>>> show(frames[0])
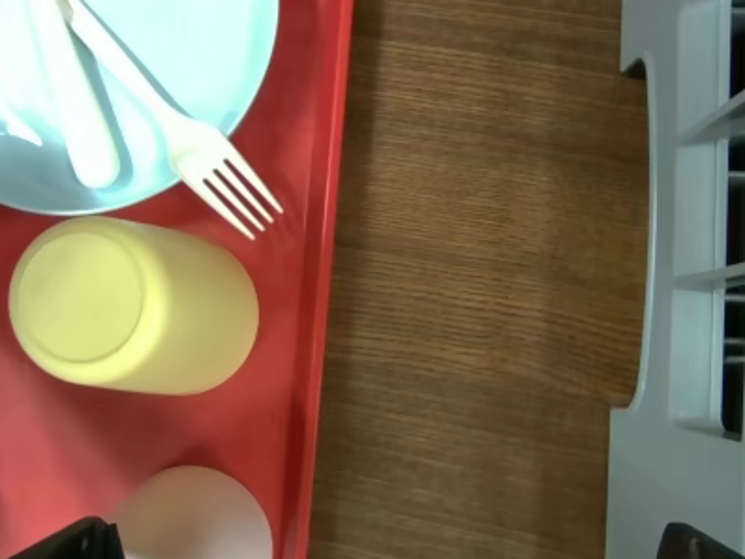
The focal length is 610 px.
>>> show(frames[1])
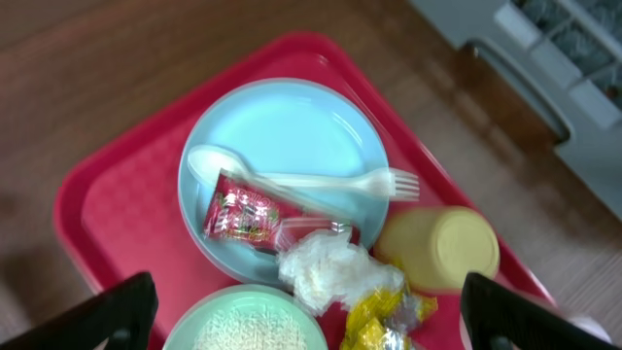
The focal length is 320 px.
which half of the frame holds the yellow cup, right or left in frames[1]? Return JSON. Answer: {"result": "right"}
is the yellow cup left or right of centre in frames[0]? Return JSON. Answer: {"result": "left"}
